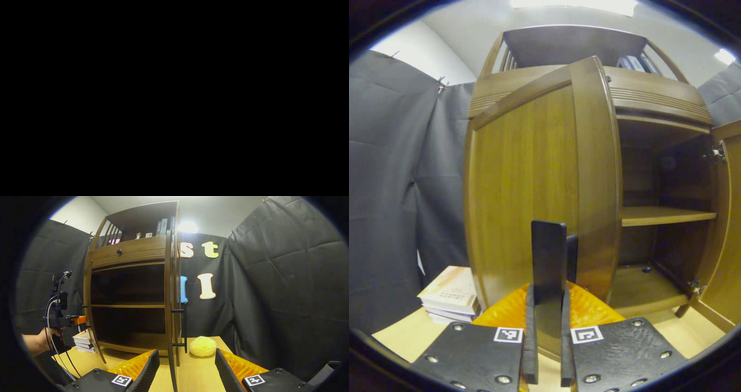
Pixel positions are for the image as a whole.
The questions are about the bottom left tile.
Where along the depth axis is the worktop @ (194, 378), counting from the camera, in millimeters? 392 mm
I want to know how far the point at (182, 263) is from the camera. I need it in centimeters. 124.5 cm
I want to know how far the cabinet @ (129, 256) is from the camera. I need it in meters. 0.507 m
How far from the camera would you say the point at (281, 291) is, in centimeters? 45.9 cm
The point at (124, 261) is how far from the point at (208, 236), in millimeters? 1232 mm
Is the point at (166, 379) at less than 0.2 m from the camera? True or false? false
